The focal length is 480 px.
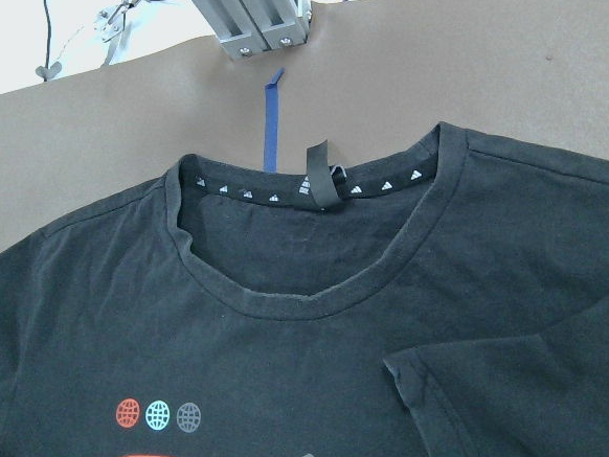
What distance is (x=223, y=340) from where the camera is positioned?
309mm

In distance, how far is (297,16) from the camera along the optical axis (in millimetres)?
339

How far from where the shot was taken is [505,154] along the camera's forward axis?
284 mm

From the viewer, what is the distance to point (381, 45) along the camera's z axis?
0.343m

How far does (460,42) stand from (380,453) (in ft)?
0.860

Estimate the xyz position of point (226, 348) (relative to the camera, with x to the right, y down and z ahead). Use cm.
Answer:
(-5.0, 7.7, 30.8)

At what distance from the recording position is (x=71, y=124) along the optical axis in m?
0.424

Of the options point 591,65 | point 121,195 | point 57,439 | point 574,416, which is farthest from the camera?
point 121,195

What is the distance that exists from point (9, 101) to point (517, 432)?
49.7 cm

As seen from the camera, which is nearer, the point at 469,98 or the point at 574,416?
the point at 574,416

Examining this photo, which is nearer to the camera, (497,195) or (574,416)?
(574,416)

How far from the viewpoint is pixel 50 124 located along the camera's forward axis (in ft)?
1.419

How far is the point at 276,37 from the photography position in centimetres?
35.3

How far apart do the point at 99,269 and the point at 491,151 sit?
28.3 centimetres

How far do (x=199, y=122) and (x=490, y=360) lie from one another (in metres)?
0.266

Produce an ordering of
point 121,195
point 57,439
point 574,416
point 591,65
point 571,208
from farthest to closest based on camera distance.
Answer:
point 121,195 → point 57,439 → point 591,65 → point 571,208 → point 574,416

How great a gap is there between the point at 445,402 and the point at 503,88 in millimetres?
194

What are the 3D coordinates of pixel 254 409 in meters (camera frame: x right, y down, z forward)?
(-0.030, 0.109, 0.291)

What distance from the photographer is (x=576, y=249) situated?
0.259m

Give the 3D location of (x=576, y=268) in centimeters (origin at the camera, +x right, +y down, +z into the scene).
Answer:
(14.4, 2.1, 25.6)

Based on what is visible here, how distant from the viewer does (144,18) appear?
59.1 cm

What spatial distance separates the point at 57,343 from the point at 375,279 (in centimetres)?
23.8

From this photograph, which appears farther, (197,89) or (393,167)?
(197,89)
